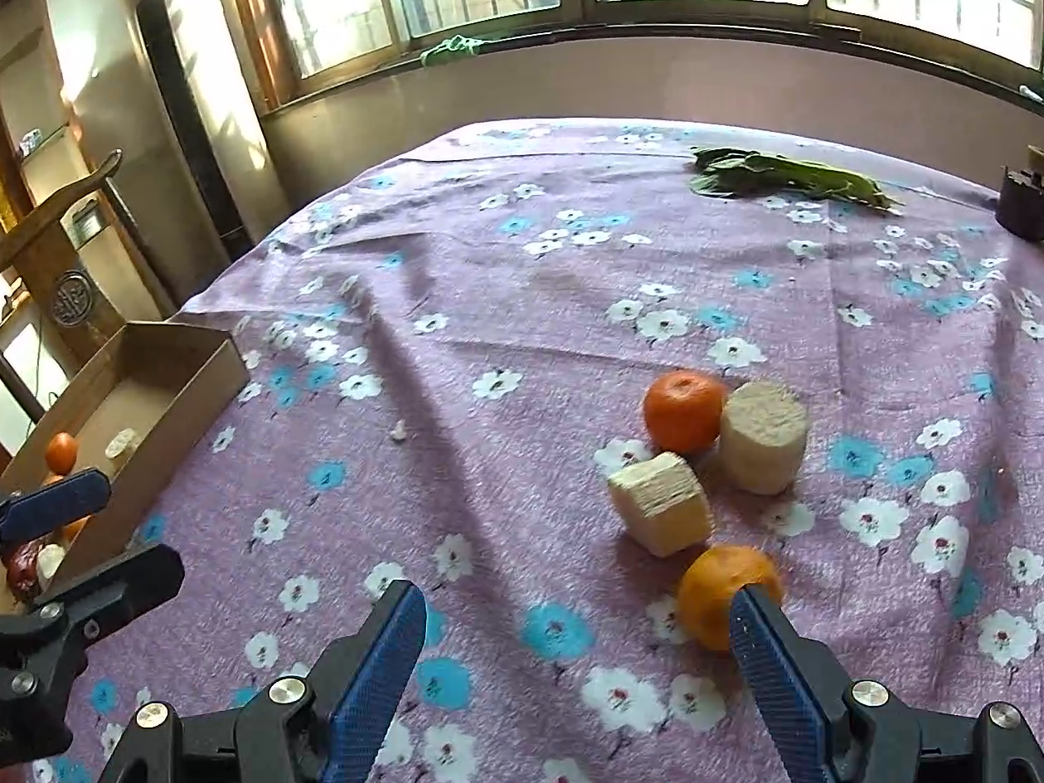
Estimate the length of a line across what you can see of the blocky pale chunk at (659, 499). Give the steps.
True size: about 3.2 cm
Opposite edges: (645, 461), (679, 551)
Size in pixels = sqrt((679 - 645)^2 + (551 - 461)^2) = 96 px
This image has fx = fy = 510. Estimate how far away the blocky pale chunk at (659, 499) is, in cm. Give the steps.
Depth = focal length * true size / size in pixels = 510 * 3.2 / 96 = 17.0 cm
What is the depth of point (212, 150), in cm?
121.1
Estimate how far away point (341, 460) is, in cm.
23.2
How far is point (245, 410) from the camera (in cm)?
27.6
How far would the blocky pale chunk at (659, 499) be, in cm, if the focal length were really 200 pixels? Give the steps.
Depth = focal length * true size / size in pixels = 200 * 3.2 / 96 = 6.7 cm
